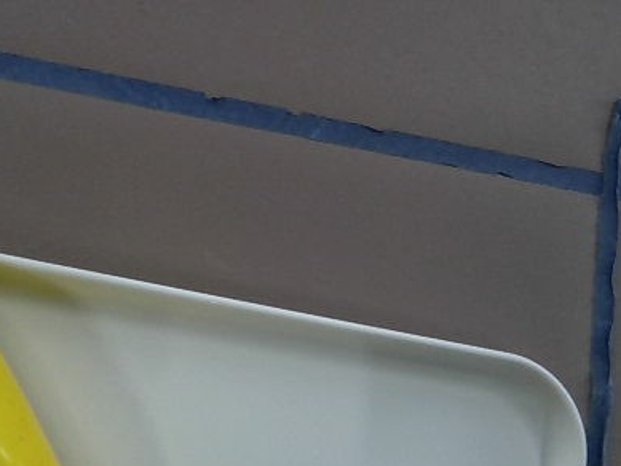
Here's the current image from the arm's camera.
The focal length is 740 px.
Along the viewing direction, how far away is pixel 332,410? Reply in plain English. The z-distance from the camera to pixel 332,410 is 262 millimetres.
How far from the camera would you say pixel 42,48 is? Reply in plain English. As far as I can tell, pixel 42,48 is 265 millimetres from the camera.
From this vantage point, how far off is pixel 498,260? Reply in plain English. Measured from the camera, pixel 498,260 is 290 millimetres away.
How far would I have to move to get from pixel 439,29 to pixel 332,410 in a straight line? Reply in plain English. In the real scene, pixel 439,29 and pixel 332,410 are separated by 157 millimetres, point to point.
